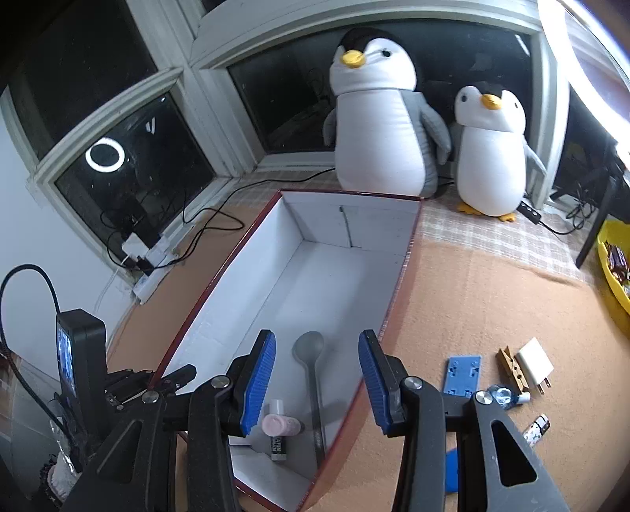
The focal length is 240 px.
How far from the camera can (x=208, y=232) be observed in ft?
1.635

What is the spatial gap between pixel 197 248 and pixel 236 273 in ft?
0.867

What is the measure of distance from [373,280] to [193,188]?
0.543 meters

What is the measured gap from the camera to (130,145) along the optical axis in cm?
37.6

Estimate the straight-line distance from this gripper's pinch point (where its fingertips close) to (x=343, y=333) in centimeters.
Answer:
15.5

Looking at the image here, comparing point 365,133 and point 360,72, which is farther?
point 365,133

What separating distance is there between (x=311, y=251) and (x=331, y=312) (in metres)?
0.112

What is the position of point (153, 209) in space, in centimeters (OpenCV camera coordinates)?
(-40.3, -15.9, 48.9)

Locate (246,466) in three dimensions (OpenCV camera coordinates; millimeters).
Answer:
(-72, 200, 187)

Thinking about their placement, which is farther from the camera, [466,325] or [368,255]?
[368,255]

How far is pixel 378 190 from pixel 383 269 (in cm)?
12.9

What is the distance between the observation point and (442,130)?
271 millimetres

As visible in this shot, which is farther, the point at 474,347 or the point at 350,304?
the point at 350,304

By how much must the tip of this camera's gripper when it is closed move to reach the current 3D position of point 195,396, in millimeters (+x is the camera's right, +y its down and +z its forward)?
(-41, 4, -63)

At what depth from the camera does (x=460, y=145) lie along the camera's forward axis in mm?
270

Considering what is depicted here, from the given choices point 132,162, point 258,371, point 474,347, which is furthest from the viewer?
point 132,162

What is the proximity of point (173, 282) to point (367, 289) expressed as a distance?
1.244 feet

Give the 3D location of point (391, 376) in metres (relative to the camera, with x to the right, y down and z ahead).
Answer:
(0.027, 0.037, 0.079)

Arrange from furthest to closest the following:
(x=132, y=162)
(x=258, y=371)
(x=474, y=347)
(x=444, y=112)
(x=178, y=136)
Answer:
1. (x=178, y=136)
2. (x=132, y=162)
3. (x=444, y=112)
4. (x=474, y=347)
5. (x=258, y=371)

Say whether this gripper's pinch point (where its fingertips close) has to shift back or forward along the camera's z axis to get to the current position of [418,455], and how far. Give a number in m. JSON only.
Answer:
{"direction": "back", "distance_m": 0.085}

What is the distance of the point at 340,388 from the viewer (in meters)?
0.239

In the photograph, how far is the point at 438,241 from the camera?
316 millimetres

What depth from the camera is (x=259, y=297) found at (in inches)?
12.69

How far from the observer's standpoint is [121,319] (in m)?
0.412

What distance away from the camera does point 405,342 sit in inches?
9.82

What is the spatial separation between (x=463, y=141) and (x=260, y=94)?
0.476 metres

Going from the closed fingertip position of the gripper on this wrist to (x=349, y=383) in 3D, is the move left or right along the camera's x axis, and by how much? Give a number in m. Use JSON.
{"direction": "right", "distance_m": 0.034}
